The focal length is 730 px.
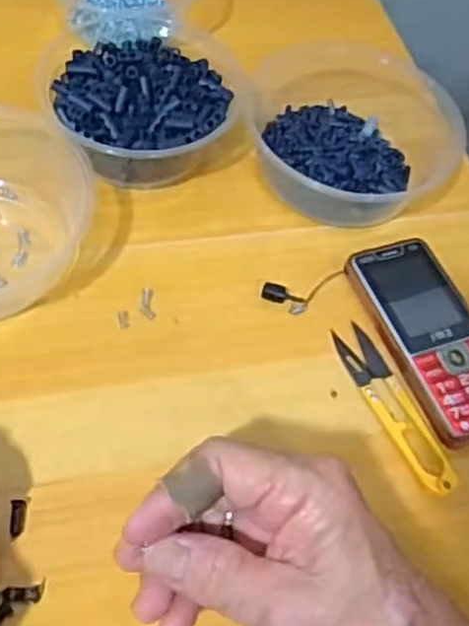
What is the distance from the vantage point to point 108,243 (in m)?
0.466

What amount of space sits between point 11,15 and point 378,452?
17.54 inches

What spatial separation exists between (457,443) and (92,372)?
0.204 m

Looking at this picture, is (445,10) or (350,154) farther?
(445,10)

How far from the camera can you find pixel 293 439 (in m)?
0.414

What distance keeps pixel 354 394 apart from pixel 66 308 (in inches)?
6.91

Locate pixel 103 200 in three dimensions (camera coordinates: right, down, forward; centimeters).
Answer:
(-8.9, -7.6, 48.7)

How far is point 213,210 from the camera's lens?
0.491 metres

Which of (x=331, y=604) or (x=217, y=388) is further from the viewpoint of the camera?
(x=217, y=388)

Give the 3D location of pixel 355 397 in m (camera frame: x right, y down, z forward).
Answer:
(0.068, 0.047, 0.430)

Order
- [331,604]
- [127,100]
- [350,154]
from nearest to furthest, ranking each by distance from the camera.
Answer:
[331,604], [127,100], [350,154]

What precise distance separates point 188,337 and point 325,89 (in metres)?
0.241

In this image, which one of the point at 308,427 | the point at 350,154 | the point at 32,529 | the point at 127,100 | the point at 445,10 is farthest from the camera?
the point at 445,10

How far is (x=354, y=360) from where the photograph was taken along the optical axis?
44.4cm

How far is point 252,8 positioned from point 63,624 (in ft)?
1.637

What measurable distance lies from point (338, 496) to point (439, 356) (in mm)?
164

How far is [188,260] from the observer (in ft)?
1.514

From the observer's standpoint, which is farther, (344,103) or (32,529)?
(344,103)

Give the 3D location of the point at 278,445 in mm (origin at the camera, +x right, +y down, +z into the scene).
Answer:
(23, 70, 410)

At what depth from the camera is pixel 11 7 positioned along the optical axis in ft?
1.899

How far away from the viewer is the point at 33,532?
36.9cm

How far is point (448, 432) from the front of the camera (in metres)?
0.415

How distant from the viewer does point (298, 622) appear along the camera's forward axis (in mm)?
283
